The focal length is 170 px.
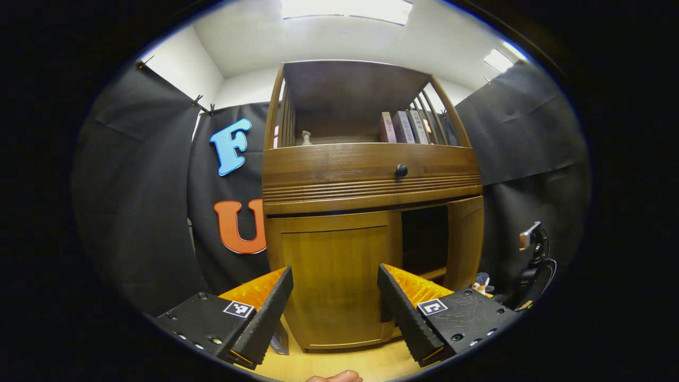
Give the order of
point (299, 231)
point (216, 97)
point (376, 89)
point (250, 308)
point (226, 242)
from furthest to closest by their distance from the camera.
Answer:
point (216, 97)
point (226, 242)
point (376, 89)
point (299, 231)
point (250, 308)

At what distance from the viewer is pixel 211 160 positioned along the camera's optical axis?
0.66 metres

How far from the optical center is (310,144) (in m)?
0.65

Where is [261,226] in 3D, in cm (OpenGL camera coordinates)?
(-35.0, -17.5, -70.1)

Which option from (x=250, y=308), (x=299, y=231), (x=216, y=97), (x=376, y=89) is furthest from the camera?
(x=216, y=97)

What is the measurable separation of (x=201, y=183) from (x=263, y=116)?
51.3cm

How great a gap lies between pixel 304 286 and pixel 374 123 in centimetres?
78.6

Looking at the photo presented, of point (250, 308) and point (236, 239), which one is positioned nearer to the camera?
point (250, 308)

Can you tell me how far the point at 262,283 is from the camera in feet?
0.34

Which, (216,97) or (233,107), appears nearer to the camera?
(233,107)

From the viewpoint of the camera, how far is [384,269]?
0.425 feet

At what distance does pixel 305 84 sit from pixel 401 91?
386 mm

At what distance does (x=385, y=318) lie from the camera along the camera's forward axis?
28.2 centimetres

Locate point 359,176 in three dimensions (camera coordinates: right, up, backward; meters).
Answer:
(0.038, 0.034, -0.313)

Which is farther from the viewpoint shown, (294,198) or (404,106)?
(404,106)

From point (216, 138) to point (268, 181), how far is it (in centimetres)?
70.4

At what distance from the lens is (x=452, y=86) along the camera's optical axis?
4.236ft

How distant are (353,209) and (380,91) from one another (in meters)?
0.59

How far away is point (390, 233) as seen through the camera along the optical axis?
0.31 m

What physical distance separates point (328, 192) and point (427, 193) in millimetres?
203

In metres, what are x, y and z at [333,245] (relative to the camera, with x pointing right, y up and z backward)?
(-0.009, -0.110, -0.295)

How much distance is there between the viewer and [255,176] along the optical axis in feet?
2.38

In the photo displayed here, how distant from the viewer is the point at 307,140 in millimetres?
656
